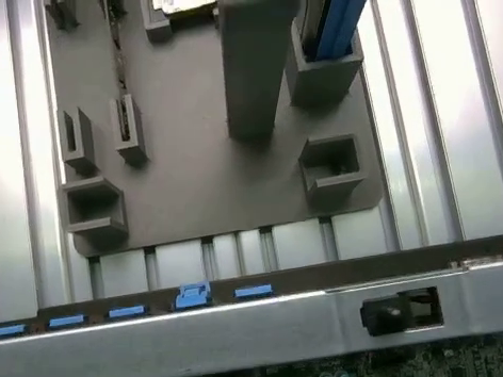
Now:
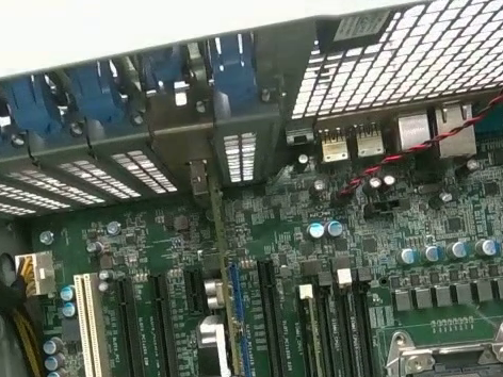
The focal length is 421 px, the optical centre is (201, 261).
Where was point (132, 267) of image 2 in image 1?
out of view
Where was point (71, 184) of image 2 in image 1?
hidden
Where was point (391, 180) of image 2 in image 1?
hidden
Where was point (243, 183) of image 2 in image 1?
hidden
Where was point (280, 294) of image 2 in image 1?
out of view
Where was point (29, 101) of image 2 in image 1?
hidden
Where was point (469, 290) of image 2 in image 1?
out of view
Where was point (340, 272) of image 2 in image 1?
out of view
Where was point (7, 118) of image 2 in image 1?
hidden
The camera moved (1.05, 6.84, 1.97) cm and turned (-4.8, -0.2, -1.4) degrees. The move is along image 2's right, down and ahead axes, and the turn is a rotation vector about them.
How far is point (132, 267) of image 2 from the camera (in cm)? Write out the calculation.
In image 1: out of view, so can't triangulate
Estimated depth: about 24.6 cm
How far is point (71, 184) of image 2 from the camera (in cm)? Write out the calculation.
In image 1: hidden, so can't triangulate
Estimated depth: about 18.5 cm
